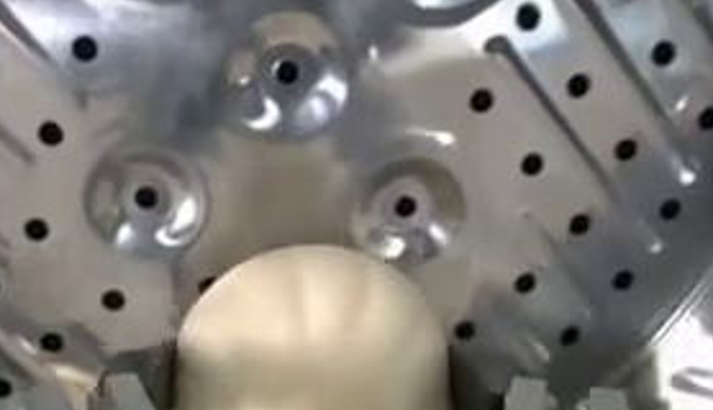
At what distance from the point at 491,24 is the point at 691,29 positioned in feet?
0.18

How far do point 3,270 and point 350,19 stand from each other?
120 mm

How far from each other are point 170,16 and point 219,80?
0.069 feet

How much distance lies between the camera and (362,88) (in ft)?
0.74

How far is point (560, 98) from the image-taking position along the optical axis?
236 millimetres

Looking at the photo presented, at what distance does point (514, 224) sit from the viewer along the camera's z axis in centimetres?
24.7

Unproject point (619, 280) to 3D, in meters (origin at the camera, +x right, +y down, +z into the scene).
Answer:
(0.079, 0.023, 0.265)

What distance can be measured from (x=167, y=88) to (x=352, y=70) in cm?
4.9

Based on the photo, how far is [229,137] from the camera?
0.742ft

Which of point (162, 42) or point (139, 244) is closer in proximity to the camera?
point (162, 42)

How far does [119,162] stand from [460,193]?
0.10 metres

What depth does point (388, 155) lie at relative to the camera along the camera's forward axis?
0.23 m

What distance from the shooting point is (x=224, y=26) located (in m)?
0.21

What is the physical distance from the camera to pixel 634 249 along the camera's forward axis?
25.6 centimetres

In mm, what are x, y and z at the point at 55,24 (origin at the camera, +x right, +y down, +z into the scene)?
(-77, -46, 207)

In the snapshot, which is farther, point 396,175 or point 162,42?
point 396,175

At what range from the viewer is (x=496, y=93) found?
9.15 inches

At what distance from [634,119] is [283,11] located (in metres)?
0.10

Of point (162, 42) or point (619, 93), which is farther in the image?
point (619, 93)

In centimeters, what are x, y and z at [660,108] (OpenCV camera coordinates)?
(8.4, -2.7, 24.2)

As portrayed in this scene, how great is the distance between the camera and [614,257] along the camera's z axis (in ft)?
0.84
